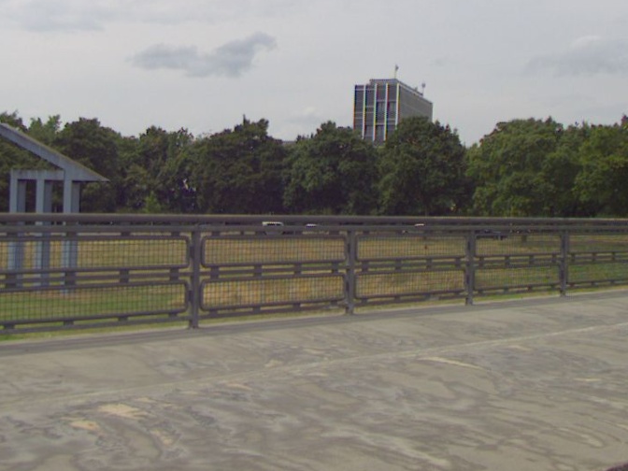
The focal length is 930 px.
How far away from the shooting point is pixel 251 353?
7485 mm

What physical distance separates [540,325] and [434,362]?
8.94 ft

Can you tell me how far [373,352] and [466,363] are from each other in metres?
0.75

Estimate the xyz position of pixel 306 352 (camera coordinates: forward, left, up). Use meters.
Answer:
(7.71, 0.07, -0.93)

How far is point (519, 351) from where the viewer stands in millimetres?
8423

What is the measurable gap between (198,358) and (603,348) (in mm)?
3815

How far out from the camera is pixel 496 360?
782cm

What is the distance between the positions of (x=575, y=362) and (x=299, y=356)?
7.61 feet

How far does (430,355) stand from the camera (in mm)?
7927

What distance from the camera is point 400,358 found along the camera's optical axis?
25.3 ft

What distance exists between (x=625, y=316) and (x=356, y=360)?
16.0 ft

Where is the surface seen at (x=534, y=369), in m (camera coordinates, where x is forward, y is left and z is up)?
(7.60, -1.71, -1.01)

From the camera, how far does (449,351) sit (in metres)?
8.19

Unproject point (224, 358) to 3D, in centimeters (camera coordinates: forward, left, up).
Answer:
(729, 70, -93)

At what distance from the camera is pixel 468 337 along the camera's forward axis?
893 centimetres

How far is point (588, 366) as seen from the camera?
783cm

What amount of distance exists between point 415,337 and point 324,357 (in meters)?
1.52

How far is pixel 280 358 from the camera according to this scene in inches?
289
